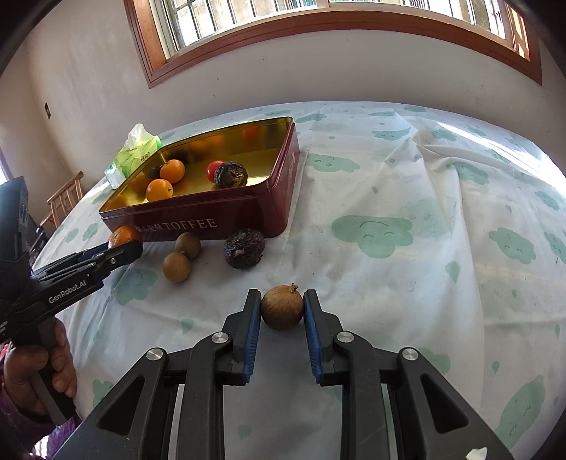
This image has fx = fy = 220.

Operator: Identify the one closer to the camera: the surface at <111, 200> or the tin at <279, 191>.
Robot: tin at <279, 191>
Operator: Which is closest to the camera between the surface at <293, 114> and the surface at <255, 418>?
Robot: surface at <255, 418>
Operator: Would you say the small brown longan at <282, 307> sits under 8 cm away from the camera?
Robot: No
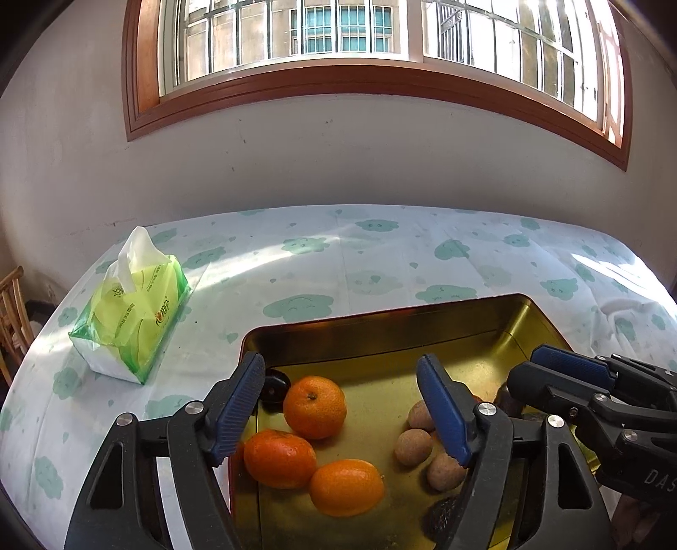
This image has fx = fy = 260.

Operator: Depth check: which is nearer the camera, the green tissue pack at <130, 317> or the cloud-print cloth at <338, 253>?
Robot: green tissue pack
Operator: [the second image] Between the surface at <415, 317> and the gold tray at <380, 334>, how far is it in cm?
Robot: 2.9
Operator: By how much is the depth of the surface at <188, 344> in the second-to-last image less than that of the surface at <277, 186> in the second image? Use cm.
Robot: 43.3
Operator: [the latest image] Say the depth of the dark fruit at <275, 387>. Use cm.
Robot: 16.4
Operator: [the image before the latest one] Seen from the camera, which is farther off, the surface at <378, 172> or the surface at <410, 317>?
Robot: surface at <378, 172>
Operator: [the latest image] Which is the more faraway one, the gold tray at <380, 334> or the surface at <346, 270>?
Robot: surface at <346, 270>
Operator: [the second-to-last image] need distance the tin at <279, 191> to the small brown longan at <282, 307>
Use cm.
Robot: 9.4
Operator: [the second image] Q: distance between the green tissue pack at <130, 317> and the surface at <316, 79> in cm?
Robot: 52.1
